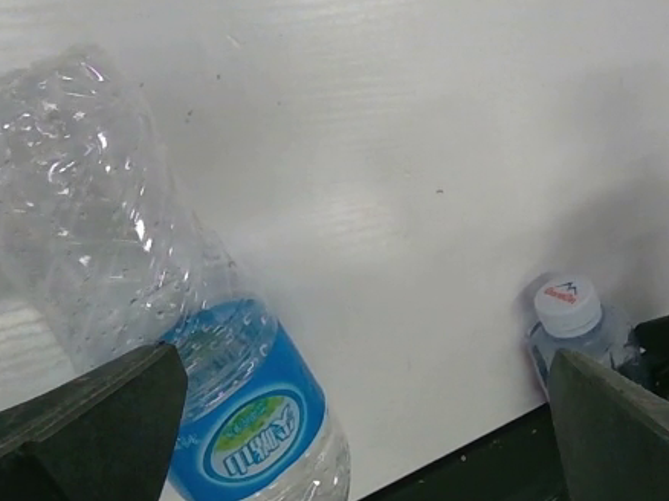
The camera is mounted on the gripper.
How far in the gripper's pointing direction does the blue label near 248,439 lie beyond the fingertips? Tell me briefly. The blue label near 248,439: 1.4 centimetres.
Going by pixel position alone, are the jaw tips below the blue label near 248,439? No.
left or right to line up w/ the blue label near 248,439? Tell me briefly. The blue label near 248,439? left.
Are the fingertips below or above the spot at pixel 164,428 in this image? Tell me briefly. The fingertips appear above the spot at pixel 164,428 in the image.
